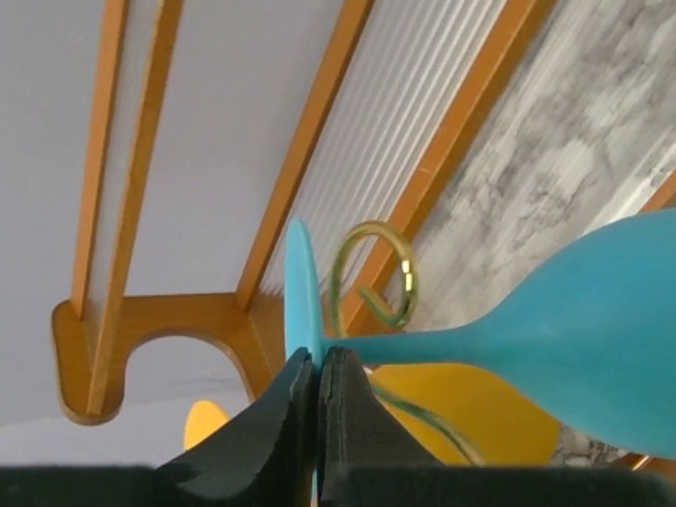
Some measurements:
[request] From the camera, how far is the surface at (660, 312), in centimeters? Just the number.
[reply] 14.8
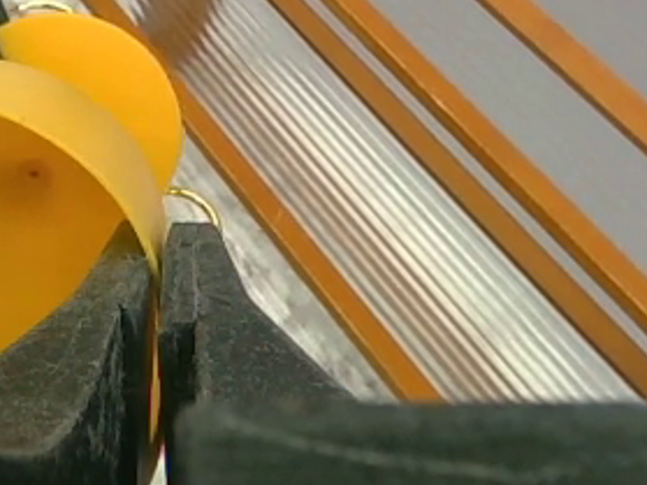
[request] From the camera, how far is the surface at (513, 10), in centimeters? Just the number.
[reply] 50.7
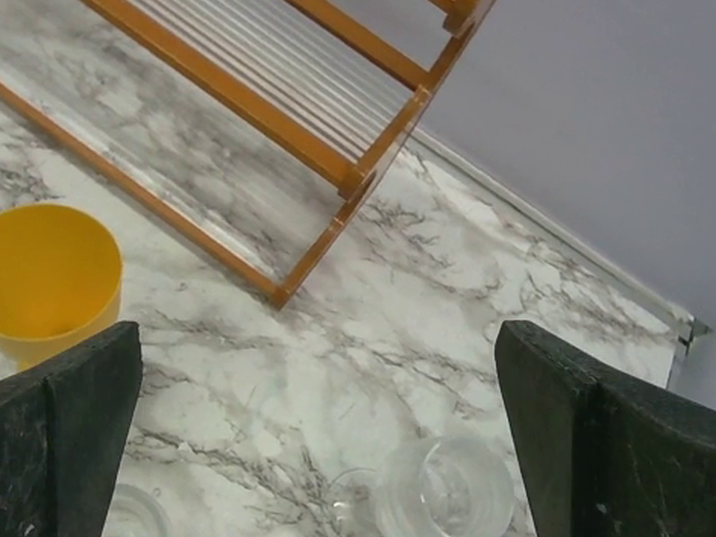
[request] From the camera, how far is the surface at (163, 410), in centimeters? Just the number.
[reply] 46.3
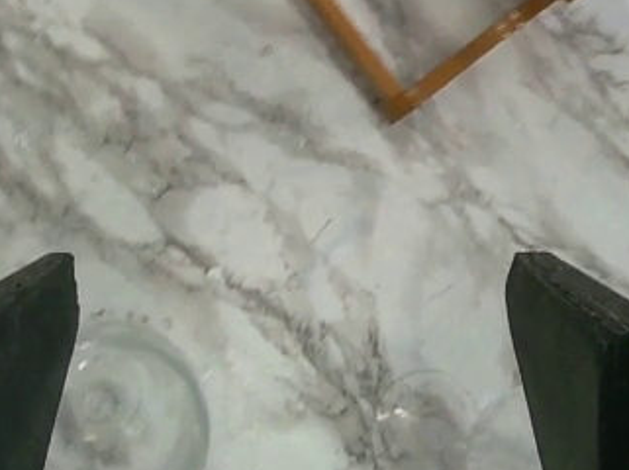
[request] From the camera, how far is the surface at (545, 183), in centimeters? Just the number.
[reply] 49.4
